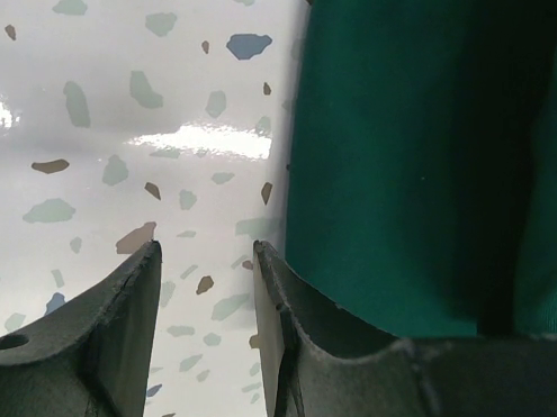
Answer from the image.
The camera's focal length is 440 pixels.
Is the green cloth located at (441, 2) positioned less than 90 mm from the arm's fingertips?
No.
